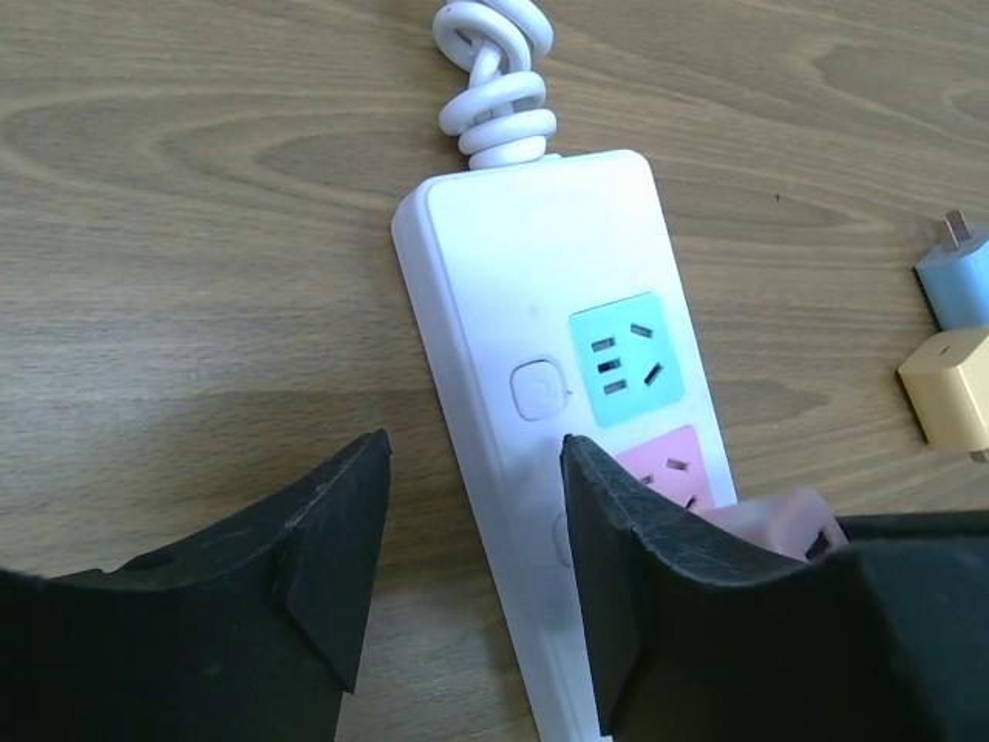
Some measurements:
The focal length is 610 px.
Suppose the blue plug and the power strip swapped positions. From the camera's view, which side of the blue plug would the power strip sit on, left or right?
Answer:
right
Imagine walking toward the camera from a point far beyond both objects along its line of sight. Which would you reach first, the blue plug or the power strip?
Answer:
the blue plug
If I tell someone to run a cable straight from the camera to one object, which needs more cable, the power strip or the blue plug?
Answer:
the blue plug
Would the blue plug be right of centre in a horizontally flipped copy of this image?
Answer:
no
